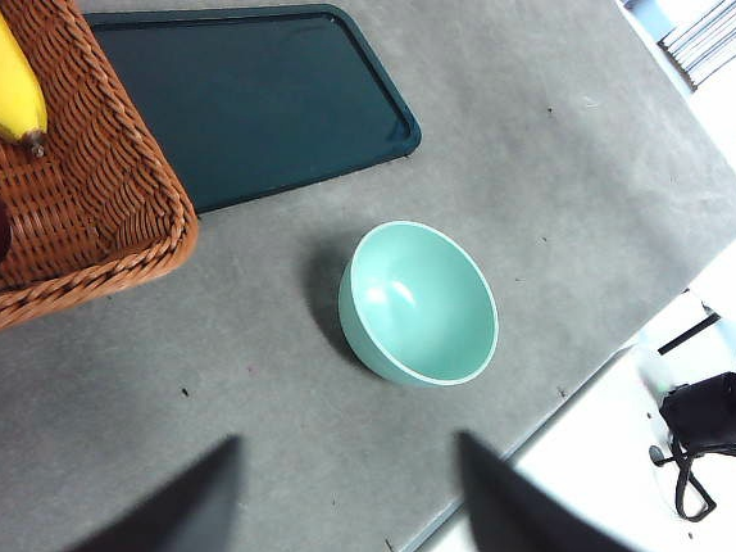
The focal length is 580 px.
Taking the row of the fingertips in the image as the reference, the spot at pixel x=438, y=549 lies below it.
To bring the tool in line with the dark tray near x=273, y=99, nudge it left.
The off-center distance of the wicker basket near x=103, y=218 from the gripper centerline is 5.7 inches to the left.
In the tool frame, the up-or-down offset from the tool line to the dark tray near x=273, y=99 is 2.5 inches up.
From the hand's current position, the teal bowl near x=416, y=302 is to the right.
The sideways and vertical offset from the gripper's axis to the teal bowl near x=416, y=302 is 2.0 inches to the right and 3.2 inches down.
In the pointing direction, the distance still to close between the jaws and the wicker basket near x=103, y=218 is 9.2 inches.
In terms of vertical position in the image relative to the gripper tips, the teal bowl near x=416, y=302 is further up.
